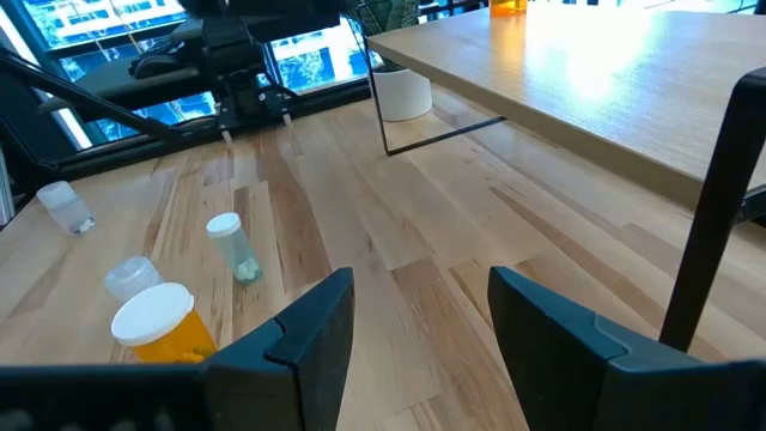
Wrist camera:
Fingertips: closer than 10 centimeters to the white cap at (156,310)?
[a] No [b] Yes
a
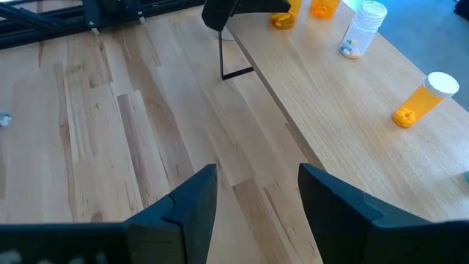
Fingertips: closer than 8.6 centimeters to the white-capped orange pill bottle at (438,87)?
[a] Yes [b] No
b
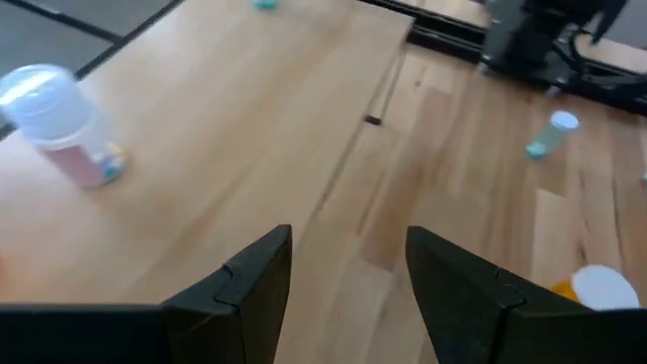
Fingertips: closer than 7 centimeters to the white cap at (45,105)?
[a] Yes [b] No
b
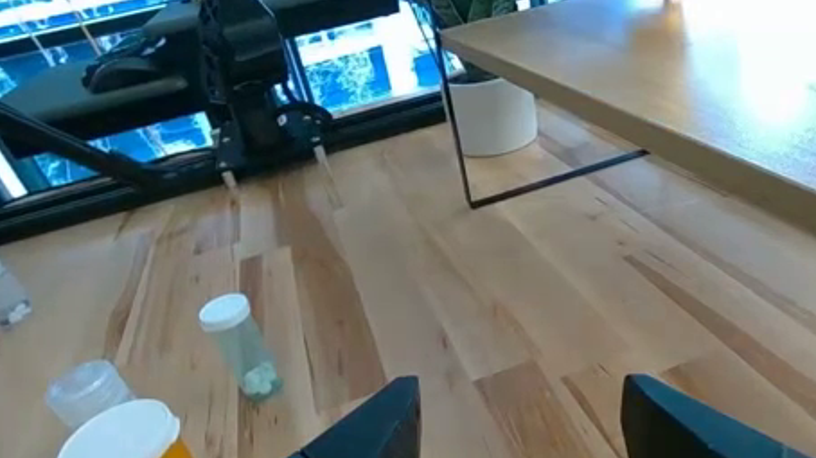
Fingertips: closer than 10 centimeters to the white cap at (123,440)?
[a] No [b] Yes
a
